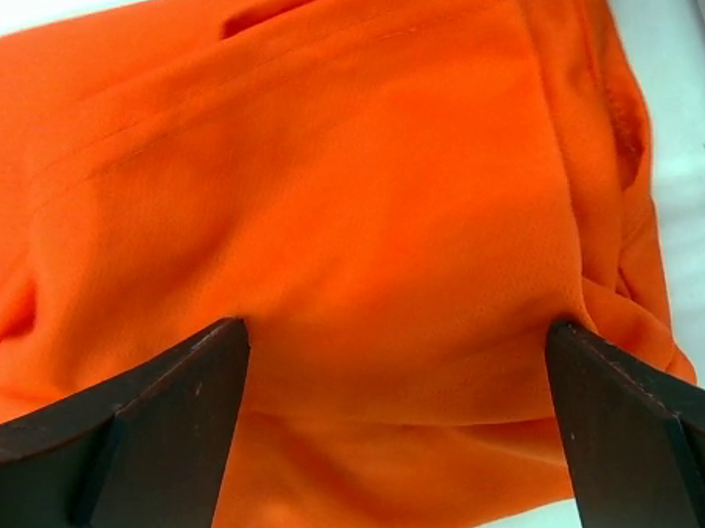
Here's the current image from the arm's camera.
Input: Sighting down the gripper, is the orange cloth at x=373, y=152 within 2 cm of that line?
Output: No
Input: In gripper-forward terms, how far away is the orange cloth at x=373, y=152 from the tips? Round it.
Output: 1 in
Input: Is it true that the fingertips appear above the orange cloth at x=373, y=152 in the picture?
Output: No
